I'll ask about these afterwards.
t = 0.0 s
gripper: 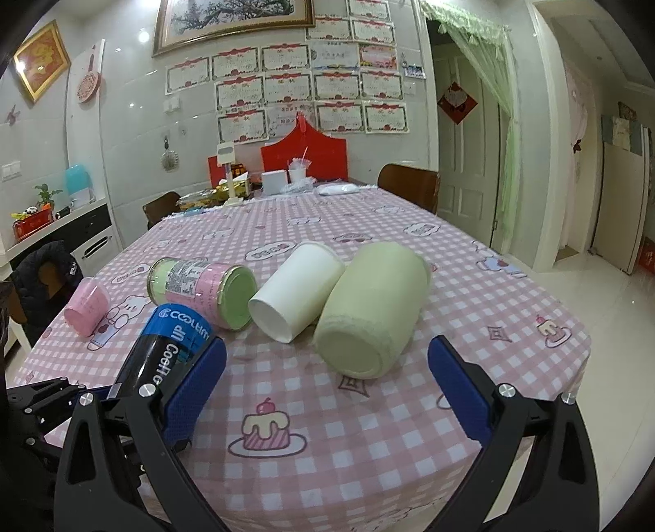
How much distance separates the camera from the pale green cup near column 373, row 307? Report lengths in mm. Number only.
169

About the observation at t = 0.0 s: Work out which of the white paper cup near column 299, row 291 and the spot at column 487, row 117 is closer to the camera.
white paper cup near column 299, row 291

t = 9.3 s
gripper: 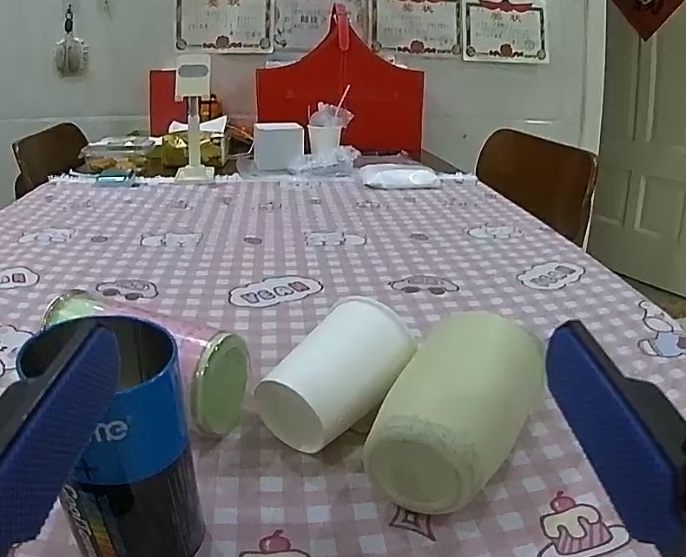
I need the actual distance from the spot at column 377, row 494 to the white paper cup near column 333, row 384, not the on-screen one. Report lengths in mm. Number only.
69

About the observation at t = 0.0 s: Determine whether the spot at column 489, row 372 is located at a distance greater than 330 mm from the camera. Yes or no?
no

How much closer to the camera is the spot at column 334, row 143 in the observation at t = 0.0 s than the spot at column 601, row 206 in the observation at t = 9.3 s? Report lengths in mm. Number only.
1340

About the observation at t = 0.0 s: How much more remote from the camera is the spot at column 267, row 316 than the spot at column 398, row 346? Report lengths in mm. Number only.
54

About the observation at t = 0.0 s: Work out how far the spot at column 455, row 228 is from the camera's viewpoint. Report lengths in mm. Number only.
481

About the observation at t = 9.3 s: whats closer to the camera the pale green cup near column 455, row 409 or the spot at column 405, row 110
pale green cup near column 455, row 409

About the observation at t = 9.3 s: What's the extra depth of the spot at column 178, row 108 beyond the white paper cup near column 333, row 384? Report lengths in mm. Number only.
942

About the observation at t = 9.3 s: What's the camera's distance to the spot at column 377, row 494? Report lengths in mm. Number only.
285

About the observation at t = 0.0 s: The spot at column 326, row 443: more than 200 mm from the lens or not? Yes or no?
no

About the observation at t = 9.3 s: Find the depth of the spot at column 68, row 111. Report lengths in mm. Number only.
1365

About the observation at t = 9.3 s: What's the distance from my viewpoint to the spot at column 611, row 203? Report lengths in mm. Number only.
2403

